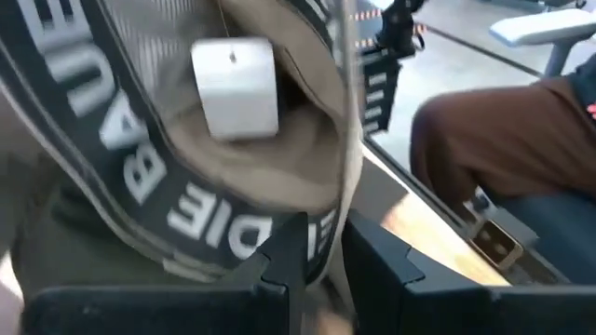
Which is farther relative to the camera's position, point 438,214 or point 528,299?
point 438,214

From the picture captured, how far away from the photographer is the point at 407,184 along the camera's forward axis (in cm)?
42.1

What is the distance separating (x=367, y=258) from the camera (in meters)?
0.077

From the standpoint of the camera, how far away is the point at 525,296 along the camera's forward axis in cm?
3.4

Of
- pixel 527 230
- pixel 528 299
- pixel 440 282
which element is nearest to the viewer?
pixel 528 299

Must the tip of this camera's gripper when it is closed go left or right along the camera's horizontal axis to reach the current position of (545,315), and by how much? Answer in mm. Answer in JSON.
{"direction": "right", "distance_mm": 19}

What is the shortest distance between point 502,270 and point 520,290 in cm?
34.8

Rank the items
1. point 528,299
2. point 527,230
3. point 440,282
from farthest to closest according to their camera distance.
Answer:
point 527,230 > point 440,282 > point 528,299

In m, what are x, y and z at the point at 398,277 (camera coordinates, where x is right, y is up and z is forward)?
(0.019, -0.021, 0.059)

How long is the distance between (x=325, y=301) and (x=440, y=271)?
26.6cm

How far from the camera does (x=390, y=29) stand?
25.67 inches

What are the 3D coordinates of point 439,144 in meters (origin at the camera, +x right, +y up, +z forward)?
(0.361, 0.068, 0.783)

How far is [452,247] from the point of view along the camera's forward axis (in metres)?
0.345

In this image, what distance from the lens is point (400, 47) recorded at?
65.9 centimetres

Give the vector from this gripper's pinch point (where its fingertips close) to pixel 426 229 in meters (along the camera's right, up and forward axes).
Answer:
(0.142, -0.052, 0.255)

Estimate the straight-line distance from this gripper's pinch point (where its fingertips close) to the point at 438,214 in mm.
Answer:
320

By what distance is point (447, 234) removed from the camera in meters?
0.357

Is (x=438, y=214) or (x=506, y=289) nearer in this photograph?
(x=506, y=289)

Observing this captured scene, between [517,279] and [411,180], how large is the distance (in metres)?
0.169

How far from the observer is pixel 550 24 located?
62.0 cm

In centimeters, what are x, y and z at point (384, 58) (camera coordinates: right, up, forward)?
(18.0, 24.3, 64.7)

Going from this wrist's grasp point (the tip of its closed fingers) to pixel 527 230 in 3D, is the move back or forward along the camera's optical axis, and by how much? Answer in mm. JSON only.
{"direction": "forward", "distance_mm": 183}

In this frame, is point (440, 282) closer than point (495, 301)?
No

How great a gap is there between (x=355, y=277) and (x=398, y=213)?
31.6 cm

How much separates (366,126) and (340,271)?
514 mm

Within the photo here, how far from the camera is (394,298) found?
6.1cm
